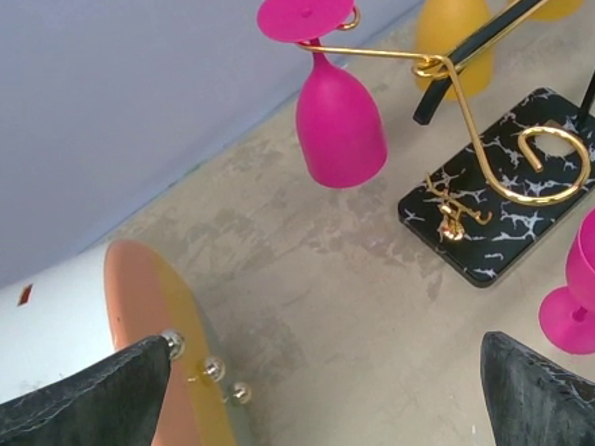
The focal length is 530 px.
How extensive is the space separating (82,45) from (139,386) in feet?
1.638

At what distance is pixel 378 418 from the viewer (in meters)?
0.501

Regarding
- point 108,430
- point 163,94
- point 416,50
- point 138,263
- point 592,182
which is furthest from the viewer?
point 163,94

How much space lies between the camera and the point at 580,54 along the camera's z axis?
68.9 centimetres

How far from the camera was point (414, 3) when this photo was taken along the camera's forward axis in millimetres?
816

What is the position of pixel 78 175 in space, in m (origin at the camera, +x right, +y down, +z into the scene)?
(-0.247, -0.053, 0.629)

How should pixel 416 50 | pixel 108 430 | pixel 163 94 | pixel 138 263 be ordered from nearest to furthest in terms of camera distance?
pixel 108 430, pixel 138 263, pixel 416 50, pixel 163 94

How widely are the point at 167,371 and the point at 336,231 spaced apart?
1.562ft

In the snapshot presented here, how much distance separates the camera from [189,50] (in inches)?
24.59

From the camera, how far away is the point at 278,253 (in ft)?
2.034

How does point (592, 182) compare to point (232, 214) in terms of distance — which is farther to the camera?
point (232, 214)

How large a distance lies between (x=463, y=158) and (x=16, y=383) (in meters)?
0.500

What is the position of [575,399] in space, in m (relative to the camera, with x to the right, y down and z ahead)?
(0.050, 0.032, 0.088)

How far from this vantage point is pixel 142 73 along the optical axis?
1.982ft

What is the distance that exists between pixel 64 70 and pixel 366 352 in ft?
1.358

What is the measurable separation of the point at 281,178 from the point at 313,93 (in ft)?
0.760

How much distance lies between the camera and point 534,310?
524mm

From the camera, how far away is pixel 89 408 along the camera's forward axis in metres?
0.105

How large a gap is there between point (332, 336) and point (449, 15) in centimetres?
33.6

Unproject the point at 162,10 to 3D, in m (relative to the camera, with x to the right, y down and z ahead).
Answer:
(-0.139, -0.221, 0.576)

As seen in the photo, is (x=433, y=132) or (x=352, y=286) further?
(x=433, y=132)

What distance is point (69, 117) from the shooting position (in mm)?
581

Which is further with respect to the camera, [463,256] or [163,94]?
[163,94]
